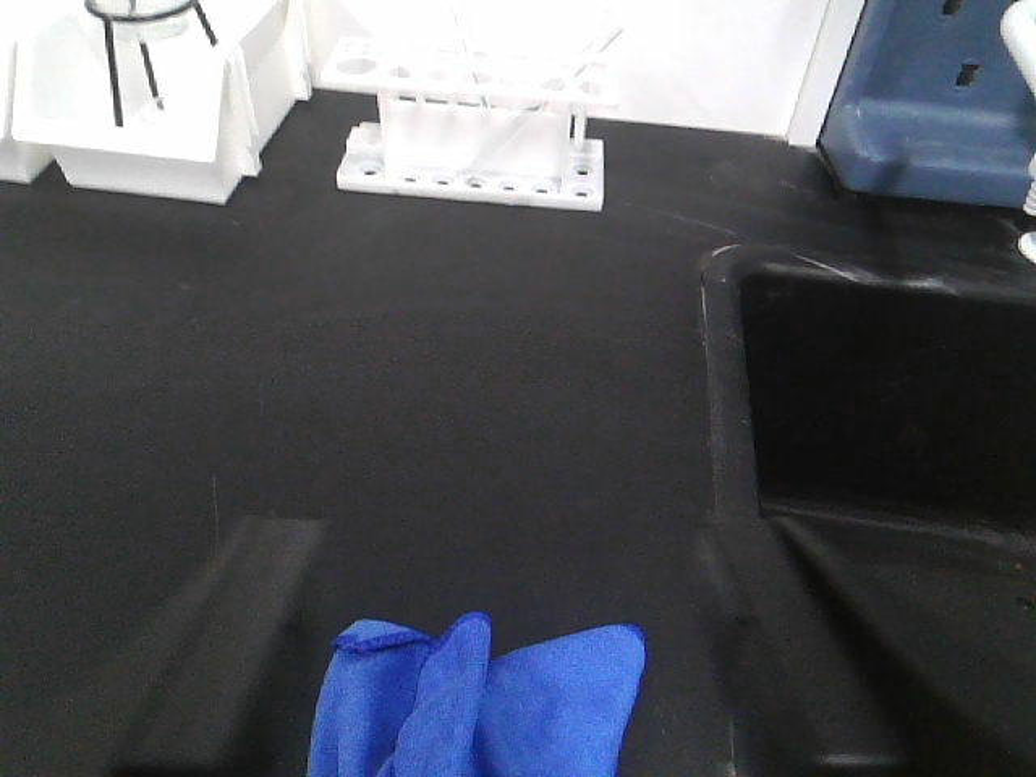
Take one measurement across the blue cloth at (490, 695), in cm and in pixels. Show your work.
Physical span ≈ 13.9 cm
Opposite edges: (321, 695), (635, 695)
Apparent span = 635 - 321 = 314 px
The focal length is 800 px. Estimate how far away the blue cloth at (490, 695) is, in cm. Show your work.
Distance from the camera = focal length × physical span / apparent span = 800 × 13.9 / 314 = 35.4 cm
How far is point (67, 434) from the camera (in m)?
0.467
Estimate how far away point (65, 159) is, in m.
0.620
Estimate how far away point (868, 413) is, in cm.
69.3
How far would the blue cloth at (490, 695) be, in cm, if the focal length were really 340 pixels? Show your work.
Distance from the camera = focal length × physical span / apparent span = 340 × 13.9 / 314 = 15.1 cm
